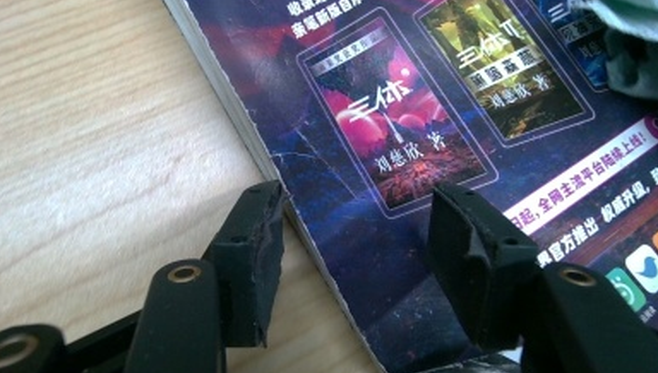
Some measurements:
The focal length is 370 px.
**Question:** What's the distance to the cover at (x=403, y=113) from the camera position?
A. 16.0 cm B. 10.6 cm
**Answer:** B

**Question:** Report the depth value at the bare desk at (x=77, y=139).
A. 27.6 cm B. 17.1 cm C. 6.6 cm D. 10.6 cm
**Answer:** D

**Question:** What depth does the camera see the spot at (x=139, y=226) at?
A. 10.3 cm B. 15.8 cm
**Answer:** A

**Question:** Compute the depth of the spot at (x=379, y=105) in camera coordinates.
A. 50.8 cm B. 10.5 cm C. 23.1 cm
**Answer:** B

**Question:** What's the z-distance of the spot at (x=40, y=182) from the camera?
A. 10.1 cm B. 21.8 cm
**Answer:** A

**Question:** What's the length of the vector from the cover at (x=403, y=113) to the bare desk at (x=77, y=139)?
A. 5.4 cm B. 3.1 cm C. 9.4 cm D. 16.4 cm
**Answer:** C

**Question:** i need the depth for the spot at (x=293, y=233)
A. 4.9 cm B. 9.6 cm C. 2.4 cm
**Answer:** B

